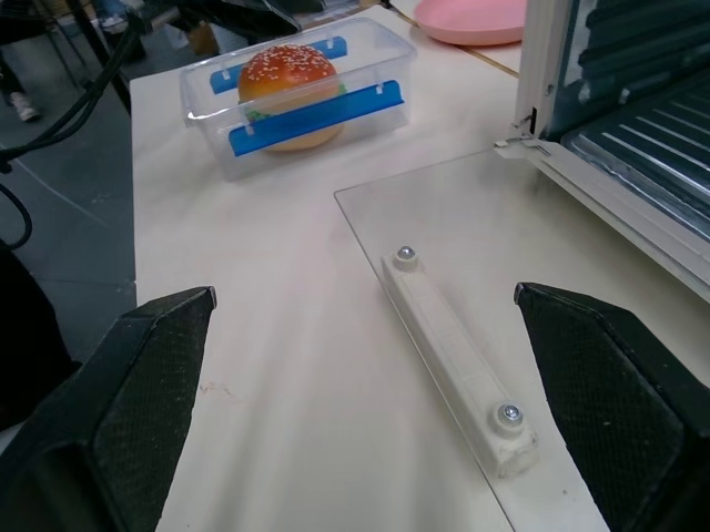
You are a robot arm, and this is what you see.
In camera coordinates, the spot at pixel 364,296 has a depth of two hundred sixty-nine millimetres.
Taking depth into account, the spot at pixel 352,164 and the spot at pixel 364,296 are one hundred fifty-four millimetres apart.
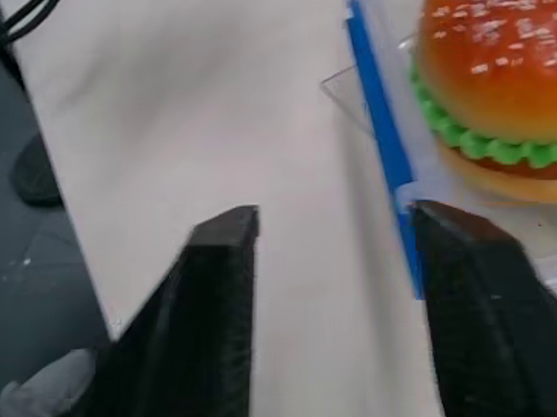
In camera coordinates, the spot at pixel 525,83 has a depth of one hundred eighty-four millimetres.
Taking depth into account, the spot at pixel 505,3 and the spot at pixel 525,83 are thirty-one millimetres apart.
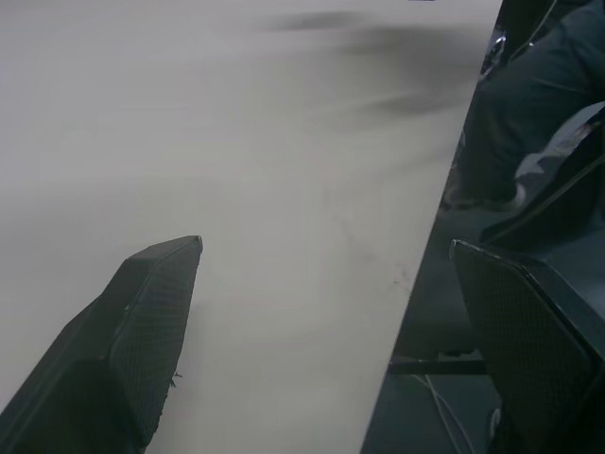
In camera coordinates, the spot at pixel 304,305 has a depth of one hundred sixteen millimetres.
Taking depth into account, the spot at pixel 335,364 and the spot at pixel 302,422 are nineteen millimetres apart.
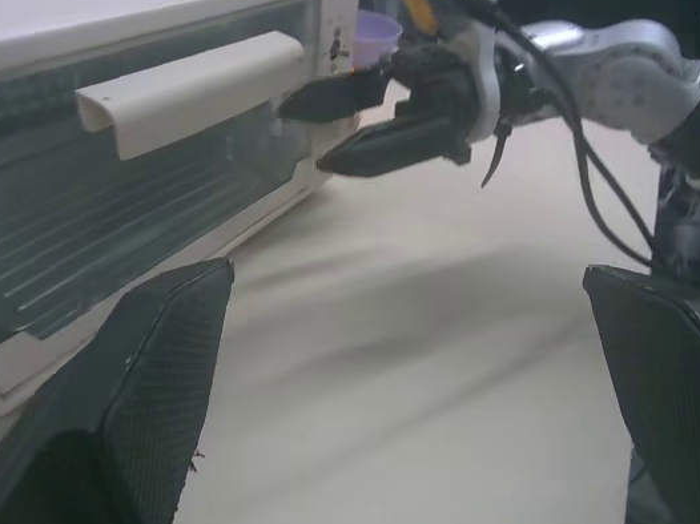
In camera coordinates, the spot at pixel 222,287 has a depth of ninety-five millimetres.
Taking depth into account, the spot at pixel 485,422 and the spot at pixel 539,331 are eighty-six millimetres apart.
